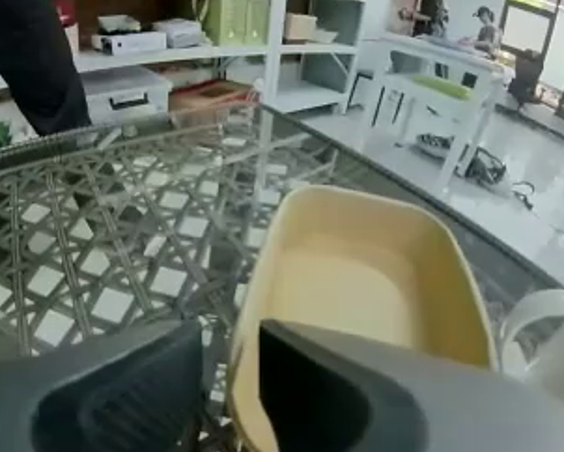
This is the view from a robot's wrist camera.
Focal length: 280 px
The surface at (159,146) and the surface at (172,154) are 2.8 centimeters apart.
The surface at (226,77) and the surface at (314,406) are 235.5 centimeters apart.
The surface at (223,17) and the surface at (423,279) are 151.8 centimeters apart.
The distance from the camera to the surface at (223,17) is 117.1 centimeters.
In this image, the depth of the surface at (172,154) is roughly 31.6 centimeters.
The surface at (314,406) is at a depth of 8.3 centimeters.
In this photo, of the surface at (159,146) and the surface at (327,249), the one closer to the camera is the surface at (327,249).
From the camera's viewpoint, the closer of the surface at (226,77) and the surface at (423,279) is the surface at (423,279).
